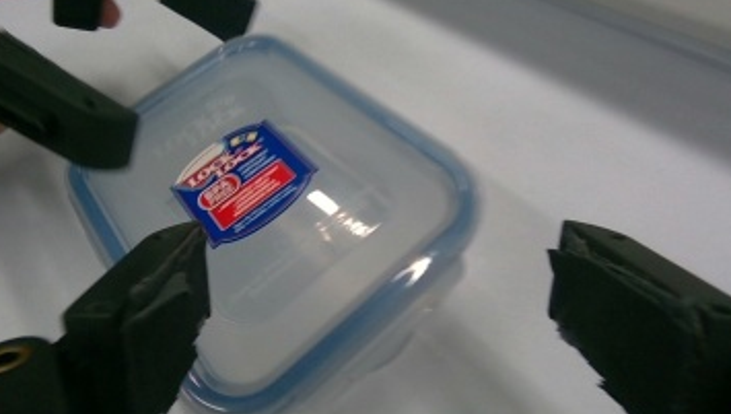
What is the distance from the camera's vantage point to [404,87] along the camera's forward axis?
0.704ft

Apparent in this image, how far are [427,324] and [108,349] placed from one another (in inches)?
4.29

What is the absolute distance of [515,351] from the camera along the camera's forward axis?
0.143 m

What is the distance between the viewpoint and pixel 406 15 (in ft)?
0.799

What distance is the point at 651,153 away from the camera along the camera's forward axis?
0.572ft

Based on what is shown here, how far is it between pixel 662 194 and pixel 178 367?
0.550 ft

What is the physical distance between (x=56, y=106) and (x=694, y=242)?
200 millimetres

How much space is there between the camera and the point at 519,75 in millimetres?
207

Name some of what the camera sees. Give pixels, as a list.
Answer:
- container lid (287, 221)

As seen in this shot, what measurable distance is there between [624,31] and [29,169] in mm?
300

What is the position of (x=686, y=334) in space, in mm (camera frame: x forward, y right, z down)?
(64, 45, 18)

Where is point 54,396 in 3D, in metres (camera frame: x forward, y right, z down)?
(0.053, -0.039, 0.024)

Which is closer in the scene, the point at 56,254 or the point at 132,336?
the point at 132,336

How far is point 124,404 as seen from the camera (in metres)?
0.063

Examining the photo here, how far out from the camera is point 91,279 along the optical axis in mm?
183

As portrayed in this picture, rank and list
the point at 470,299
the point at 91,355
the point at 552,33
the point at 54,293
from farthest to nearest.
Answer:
the point at 552,33
the point at 54,293
the point at 470,299
the point at 91,355

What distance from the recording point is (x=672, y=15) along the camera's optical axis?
191mm

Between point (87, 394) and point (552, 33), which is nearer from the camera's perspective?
point (87, 394)
